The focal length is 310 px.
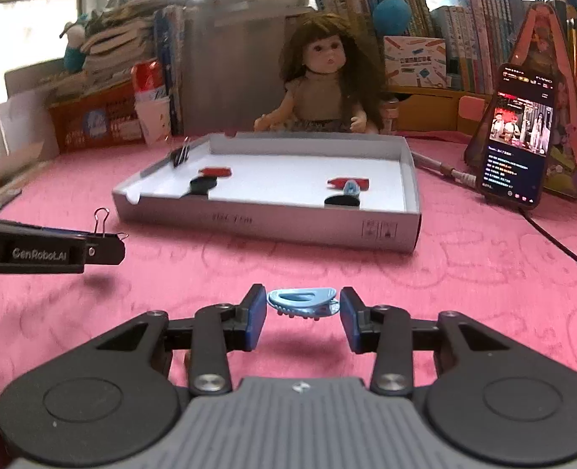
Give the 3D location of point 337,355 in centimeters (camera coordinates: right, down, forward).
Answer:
(2.7, 6.7, 16.4)

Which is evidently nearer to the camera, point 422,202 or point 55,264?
point 55,264

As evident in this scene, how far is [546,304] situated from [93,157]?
78.7cm

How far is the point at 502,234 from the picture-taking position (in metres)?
0.244

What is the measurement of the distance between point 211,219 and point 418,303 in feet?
0.597

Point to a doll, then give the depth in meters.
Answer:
[322,75], 0.455 meters

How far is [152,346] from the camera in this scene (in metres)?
0.070

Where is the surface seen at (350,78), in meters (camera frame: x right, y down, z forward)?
(0.098, -0.249, 0.453)

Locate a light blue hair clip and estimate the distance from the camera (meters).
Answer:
[302, 301], 0.138 meters

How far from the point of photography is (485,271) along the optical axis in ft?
0.676

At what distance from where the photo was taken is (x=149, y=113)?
1.801 feet

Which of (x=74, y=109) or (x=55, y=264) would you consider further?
(x=74, y=109)

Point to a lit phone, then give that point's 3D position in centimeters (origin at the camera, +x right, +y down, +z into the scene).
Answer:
(515, 134), at (25.2, -10.8, 26.8)

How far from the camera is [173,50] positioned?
1.794 ft

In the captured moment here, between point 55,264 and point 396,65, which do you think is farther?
point 396,65

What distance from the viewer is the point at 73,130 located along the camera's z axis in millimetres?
682

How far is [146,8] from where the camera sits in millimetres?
497

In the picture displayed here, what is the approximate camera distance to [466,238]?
0.245 m

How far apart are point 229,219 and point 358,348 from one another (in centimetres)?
18.9

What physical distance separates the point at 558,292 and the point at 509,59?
283mm

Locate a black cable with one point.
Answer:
(573, 255)
